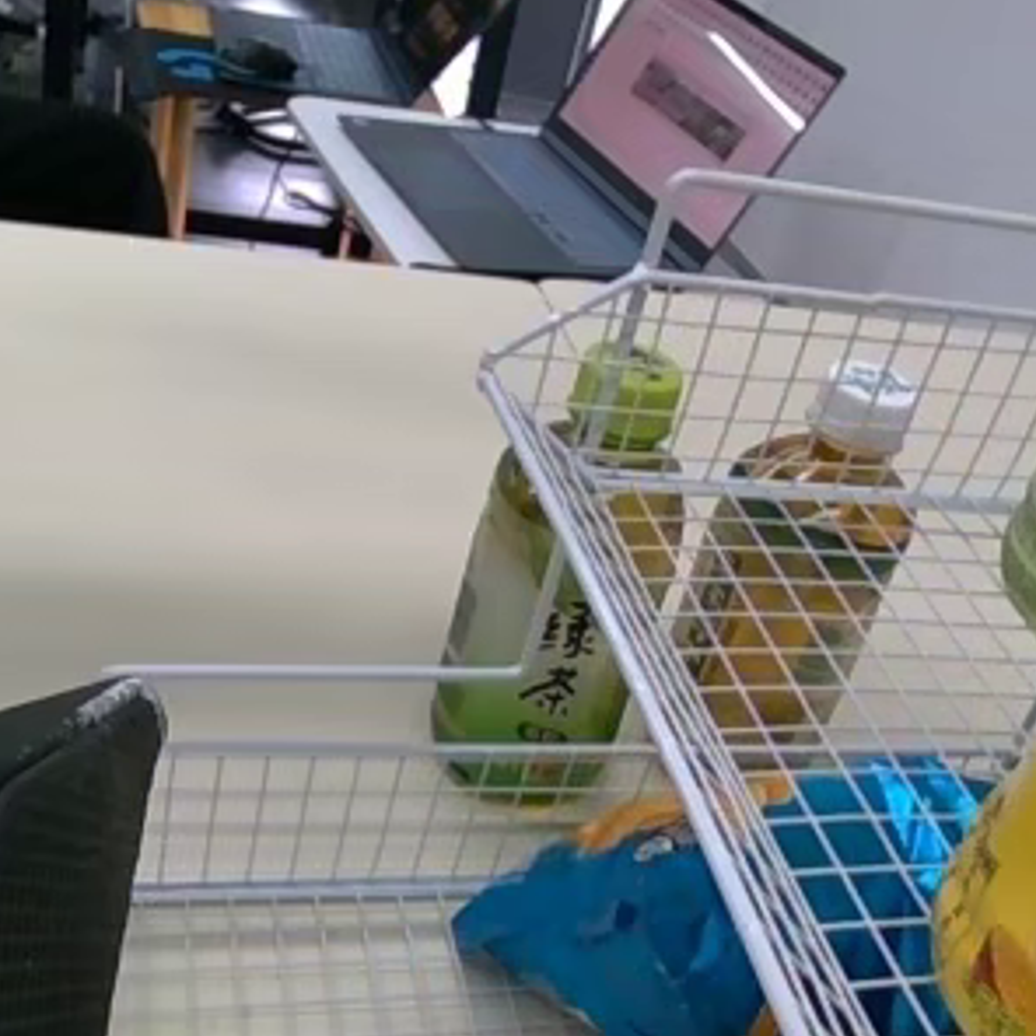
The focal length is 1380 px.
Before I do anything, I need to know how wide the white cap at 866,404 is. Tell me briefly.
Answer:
Around 2.6 centimeters, I'd say.
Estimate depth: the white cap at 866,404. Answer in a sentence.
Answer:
I'd say 39.5 centimeters.
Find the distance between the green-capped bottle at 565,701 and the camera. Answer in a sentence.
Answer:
It's about 40.6 centimeters away.
